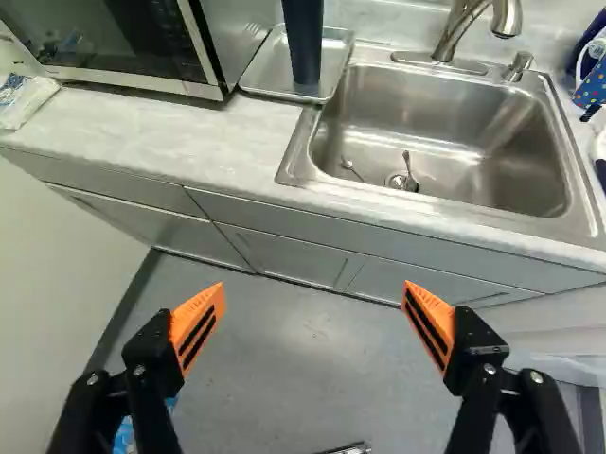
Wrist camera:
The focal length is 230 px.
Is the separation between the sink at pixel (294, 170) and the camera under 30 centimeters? No
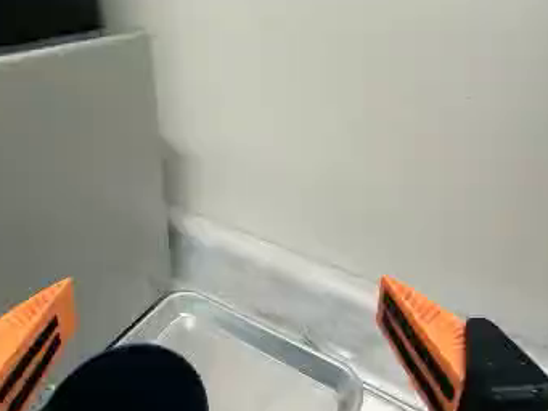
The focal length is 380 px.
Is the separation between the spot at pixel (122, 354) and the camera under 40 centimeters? Yes
